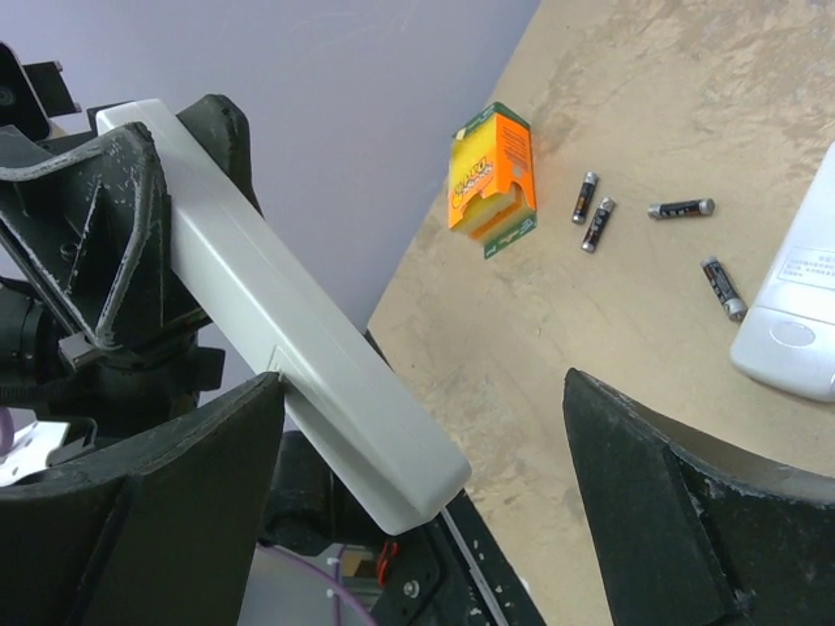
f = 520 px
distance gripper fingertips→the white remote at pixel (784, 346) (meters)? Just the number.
0.20

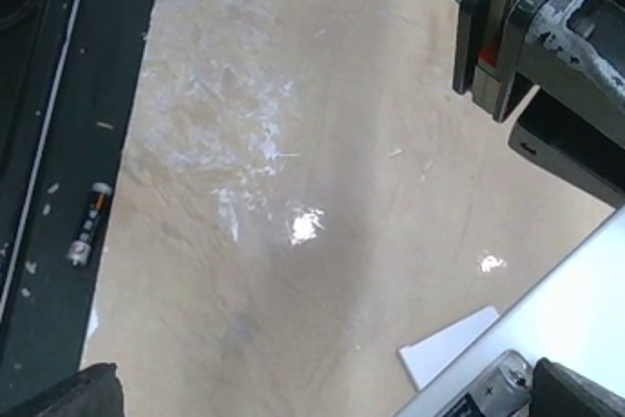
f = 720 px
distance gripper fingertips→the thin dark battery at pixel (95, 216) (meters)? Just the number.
0.24

